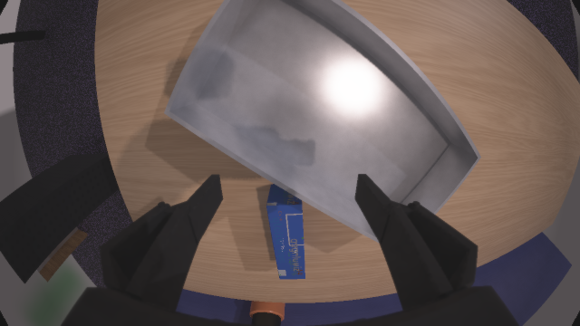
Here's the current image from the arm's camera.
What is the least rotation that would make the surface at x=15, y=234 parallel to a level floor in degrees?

90 deg

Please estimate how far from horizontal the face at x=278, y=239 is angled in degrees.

0 deg

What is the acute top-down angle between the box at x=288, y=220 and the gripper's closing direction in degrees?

86 deg

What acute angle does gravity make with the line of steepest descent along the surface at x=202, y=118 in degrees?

0 deg

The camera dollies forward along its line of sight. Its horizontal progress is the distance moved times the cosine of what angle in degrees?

67 deg

